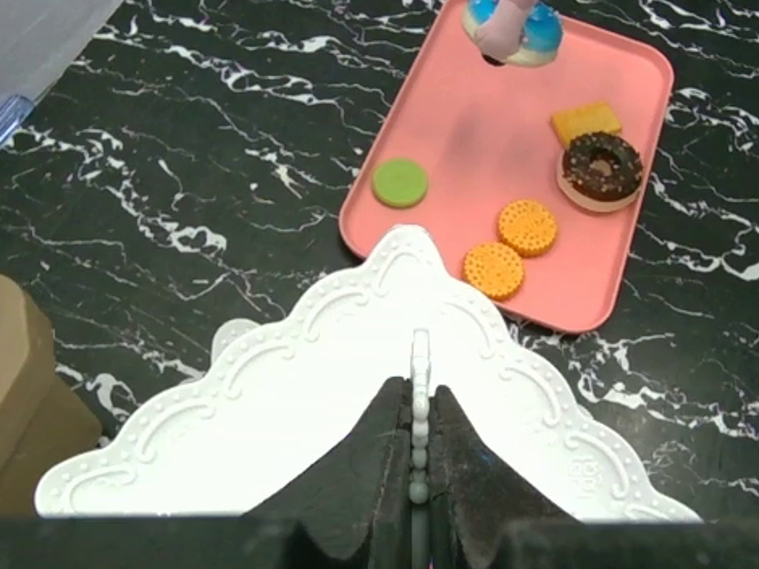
### Which side of the green disc at [398, 178], left or right from the camera's view, is nearer to the chocolate doughnut at [601, 162] for a hand to reach in?
Right.

### A cursor meant for the chocolate doughnut at [601, 162] was placed on the green disc at [398, 178] by mistake. Which direction, as seen in this photo, corrects it: right or left?
Right.

